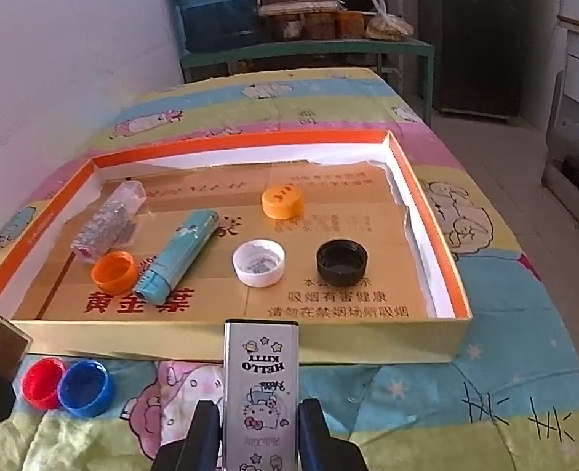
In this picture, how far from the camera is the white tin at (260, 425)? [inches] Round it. around 4 inches
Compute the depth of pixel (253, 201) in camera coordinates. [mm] around 295 millimeters
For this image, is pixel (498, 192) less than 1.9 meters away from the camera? yes
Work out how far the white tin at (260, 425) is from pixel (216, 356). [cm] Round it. around 7 centimeters
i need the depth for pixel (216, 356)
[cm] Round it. around 18 centimeters
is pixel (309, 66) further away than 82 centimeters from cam yes
